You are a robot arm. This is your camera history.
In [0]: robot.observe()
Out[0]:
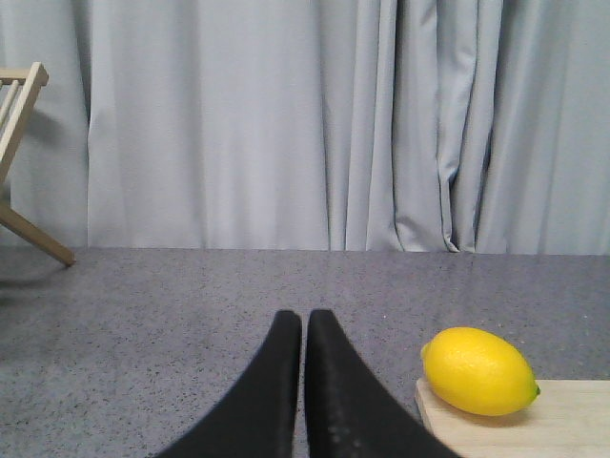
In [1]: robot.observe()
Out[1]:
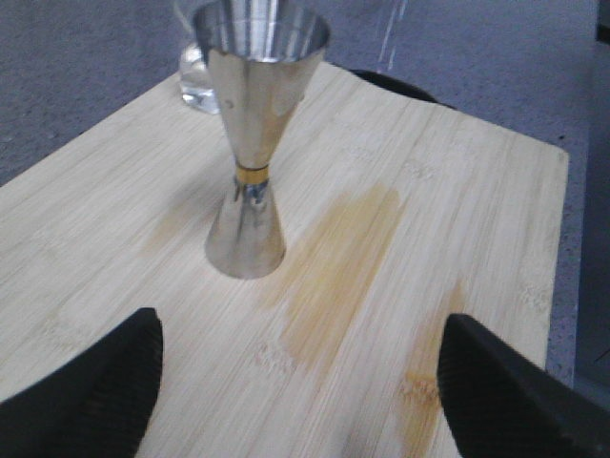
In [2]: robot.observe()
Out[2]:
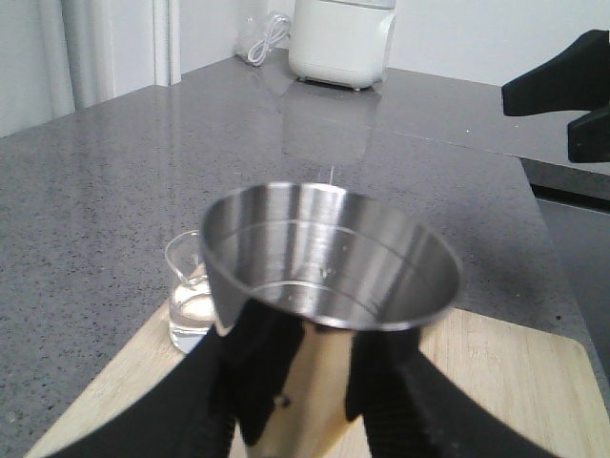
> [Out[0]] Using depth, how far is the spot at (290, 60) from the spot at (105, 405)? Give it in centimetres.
48.2
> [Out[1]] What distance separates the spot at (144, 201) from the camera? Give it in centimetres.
25.1
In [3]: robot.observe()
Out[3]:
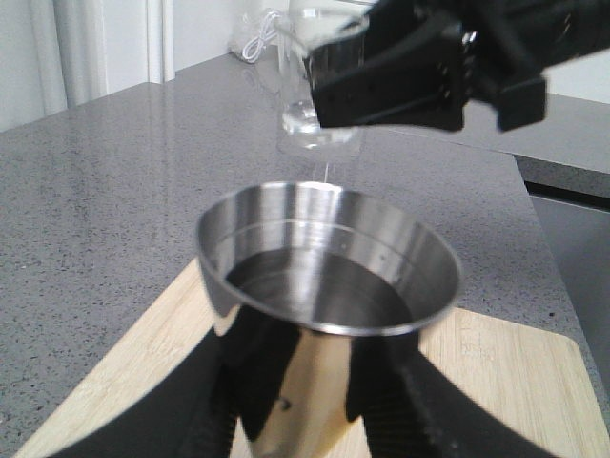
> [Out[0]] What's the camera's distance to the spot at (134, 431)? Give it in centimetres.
38.9
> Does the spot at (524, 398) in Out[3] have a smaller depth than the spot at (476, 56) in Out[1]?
Yes
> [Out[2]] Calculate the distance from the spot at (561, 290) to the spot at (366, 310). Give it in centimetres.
38.1
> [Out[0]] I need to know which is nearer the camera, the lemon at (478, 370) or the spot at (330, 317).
spot at (330, 317)
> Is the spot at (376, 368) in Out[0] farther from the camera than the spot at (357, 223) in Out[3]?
Yes
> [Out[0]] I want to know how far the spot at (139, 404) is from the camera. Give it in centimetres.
41.9
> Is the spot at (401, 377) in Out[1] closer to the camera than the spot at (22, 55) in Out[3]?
Yes
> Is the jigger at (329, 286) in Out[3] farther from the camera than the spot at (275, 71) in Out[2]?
No
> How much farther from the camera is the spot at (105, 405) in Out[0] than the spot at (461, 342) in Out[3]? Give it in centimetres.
10.7
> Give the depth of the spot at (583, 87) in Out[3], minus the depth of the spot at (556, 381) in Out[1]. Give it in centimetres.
111.4
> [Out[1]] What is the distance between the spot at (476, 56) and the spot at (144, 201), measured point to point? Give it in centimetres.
36.3
